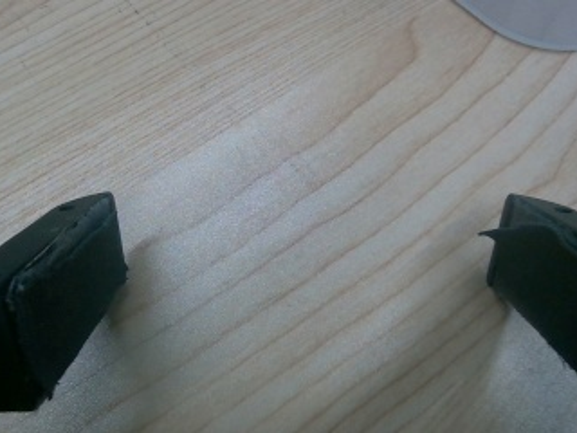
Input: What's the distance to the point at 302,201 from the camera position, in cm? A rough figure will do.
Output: Approximately 11 centimeters.
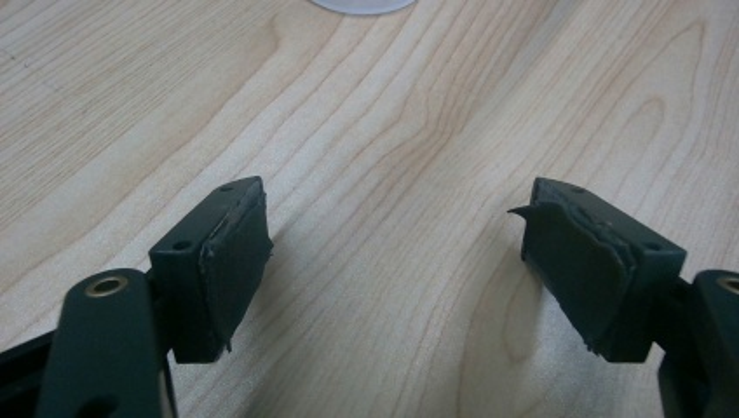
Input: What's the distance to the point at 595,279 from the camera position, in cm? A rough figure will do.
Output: Approximately 7 centimeters.
